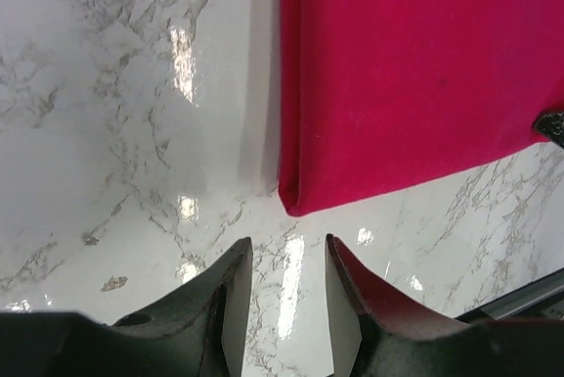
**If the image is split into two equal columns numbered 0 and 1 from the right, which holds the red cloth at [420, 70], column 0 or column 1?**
column 0

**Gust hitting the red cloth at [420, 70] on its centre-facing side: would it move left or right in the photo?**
right

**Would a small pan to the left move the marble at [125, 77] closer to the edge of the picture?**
no

